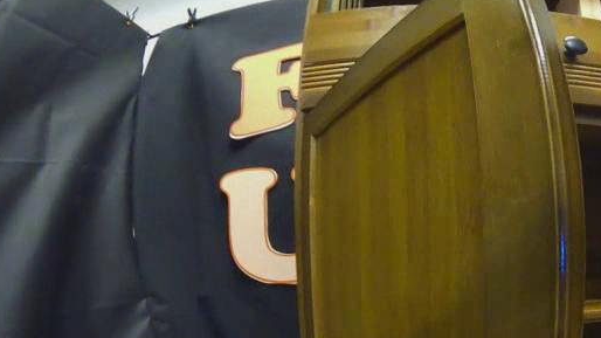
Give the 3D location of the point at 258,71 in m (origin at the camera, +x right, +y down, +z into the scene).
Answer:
(-0.128, -0.317, 1.038)

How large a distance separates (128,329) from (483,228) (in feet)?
3.12

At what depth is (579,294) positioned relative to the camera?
9.6 cm

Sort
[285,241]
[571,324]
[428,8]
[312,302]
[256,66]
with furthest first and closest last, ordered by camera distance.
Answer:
[256,66]
[285,241]
[312,302]
[428,8]
[571,324]

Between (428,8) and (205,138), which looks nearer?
(428,8)

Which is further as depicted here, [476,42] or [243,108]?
[243,108]

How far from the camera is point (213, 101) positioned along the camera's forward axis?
107.1 cm

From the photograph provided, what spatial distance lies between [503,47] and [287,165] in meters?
0.78

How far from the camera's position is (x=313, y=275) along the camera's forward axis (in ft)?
1.12

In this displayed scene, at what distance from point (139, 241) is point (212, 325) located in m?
0.33

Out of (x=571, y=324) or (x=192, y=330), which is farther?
(x=192, y=330)

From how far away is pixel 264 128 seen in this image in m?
0.96

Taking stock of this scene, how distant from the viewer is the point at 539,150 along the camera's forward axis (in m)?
0.11

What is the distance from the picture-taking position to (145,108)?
1.10 meters

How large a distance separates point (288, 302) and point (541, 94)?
851 millimetres

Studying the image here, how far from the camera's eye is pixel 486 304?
123mm

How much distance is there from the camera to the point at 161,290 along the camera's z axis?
929 millimetres

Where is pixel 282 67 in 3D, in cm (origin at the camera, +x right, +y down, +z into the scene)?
(-6.3, -32.4, 101.5)

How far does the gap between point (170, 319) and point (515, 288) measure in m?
1.00

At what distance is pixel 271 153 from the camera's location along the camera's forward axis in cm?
92.8

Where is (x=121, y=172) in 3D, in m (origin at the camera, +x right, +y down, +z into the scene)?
(-0.513, -0.024, 0.990)

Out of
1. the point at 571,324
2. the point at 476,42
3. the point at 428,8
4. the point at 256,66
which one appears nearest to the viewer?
the point at 571,324

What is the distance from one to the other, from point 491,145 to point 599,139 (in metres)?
0.36
